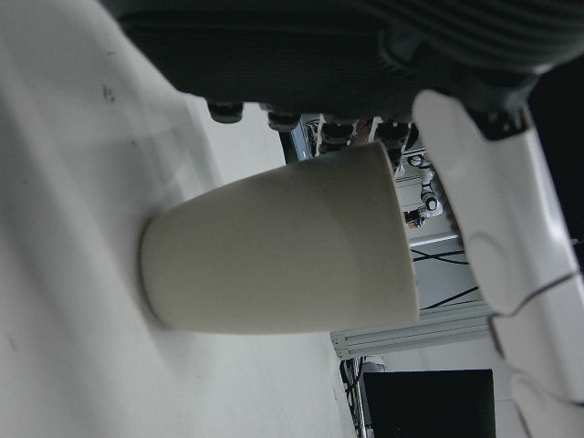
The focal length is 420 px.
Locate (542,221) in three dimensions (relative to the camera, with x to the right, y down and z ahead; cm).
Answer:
(4.2, 0.1, 7.1)

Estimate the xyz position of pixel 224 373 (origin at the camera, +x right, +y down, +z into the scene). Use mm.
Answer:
(-39, 89, 239)

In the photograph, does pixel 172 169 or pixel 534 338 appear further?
pixel 172 169

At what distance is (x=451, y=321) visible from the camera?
2.329 feet

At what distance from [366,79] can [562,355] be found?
6.3 centimetres

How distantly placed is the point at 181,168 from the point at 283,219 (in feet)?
0.358

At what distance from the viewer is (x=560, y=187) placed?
0.389ft

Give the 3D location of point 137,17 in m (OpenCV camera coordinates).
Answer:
(-0.028, -0.035, 0.074)

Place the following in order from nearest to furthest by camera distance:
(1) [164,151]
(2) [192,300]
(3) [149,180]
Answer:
(2) [192,300] < (3) [149,180] < (1) [164,151]

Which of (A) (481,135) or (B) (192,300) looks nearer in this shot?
(A) (481,135)

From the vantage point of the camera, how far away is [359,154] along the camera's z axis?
0.505ft

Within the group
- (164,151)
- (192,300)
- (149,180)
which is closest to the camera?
(192,300)

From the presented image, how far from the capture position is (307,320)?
0.156 meters

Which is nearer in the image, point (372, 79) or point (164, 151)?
point (372, 79)

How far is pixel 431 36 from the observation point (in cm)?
6.0

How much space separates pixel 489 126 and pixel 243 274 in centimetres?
10.3

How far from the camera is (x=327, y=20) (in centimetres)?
7.3

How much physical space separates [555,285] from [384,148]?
0.091 meters

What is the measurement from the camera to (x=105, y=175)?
0.533 ft

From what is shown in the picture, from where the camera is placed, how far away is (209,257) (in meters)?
0.157

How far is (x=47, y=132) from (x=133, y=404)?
99 millimetres

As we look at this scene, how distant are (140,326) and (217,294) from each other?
1.40 inches

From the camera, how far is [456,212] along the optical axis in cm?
8.2
